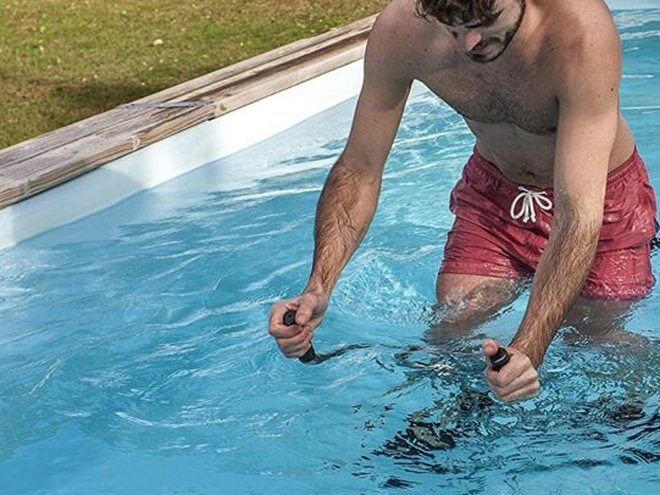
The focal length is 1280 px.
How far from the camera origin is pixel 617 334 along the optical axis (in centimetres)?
371

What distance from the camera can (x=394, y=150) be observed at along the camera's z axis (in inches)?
288

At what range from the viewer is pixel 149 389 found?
174 inches

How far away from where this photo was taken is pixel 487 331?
396 cm

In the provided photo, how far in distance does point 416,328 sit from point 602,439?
1.18 metres

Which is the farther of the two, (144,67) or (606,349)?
(144,67)

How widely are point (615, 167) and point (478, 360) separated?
711 mm

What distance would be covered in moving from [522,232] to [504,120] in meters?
0.41

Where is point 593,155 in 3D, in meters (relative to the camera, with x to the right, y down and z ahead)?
(0.63, -0.22, 3.03)

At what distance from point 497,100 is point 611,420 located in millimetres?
940

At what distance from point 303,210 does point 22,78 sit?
9.96 feet

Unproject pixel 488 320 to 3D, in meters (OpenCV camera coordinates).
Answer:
(0.48, 0.22, 3.87)

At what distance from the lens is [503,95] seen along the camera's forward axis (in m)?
3.42

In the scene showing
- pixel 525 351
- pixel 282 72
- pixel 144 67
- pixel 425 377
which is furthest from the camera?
pixel 144 67

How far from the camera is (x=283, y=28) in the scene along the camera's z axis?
10.1m

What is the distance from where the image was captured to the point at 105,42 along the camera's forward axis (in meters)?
9.79

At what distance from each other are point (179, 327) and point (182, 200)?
140 cm

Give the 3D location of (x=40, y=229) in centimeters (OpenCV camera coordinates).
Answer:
(-122, -7, 556)

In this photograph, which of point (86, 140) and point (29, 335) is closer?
point (29, 335)

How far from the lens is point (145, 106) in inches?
262

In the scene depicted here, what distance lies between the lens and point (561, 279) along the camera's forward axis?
2.87 m

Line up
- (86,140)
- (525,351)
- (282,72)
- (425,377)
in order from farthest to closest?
(282,72)
(86,140)
(425,377)
(525,351)

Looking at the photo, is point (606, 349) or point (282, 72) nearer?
point (606, 349)
